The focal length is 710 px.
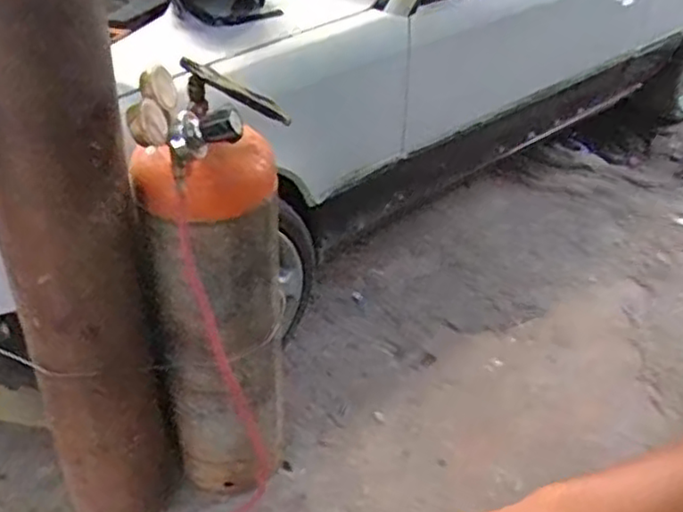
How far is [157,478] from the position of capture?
161.4 cm

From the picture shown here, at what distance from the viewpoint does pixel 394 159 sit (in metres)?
2.139

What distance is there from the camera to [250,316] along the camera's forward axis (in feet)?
4.442

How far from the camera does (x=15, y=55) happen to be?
927 mm

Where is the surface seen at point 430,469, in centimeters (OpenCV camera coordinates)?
(23.7, 57.0, 189.0)

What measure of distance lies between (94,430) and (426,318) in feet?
3.767

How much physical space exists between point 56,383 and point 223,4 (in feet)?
3.163

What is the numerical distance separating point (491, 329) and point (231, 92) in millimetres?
1321

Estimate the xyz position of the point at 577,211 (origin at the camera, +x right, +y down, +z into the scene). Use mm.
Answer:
(934, -175, 2801)

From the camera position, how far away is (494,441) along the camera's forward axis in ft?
6.473

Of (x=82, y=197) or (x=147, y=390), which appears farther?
(x=147, y=390)

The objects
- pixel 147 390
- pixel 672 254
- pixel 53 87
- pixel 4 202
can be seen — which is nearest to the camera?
pixel 53 87

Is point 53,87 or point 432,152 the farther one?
point 432,152

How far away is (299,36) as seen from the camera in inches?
65.44

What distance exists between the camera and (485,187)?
2767 millimetres

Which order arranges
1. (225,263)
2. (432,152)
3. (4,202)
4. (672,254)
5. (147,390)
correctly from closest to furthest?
1. (4,202)
2. (225,263)
3. (147,390)
4. (432,152)
5. (672,254)

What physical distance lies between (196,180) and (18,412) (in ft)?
3.381

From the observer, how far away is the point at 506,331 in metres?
2.263

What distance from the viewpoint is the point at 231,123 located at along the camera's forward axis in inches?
42.37

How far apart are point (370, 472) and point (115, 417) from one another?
0.766 m

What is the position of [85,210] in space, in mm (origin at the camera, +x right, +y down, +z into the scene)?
(-399, -70, 1120)

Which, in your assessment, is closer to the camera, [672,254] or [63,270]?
[63,270]

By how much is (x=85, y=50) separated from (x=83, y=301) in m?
0.437
